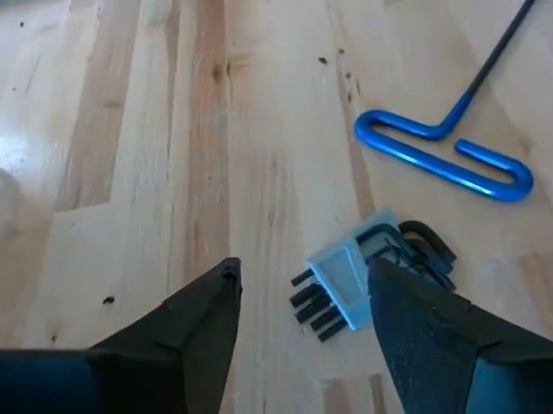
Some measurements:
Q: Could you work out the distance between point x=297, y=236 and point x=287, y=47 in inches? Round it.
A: 6 inches
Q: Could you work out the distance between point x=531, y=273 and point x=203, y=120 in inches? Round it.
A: 9 inches
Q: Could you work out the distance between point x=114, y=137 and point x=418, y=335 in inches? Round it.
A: 11 inches
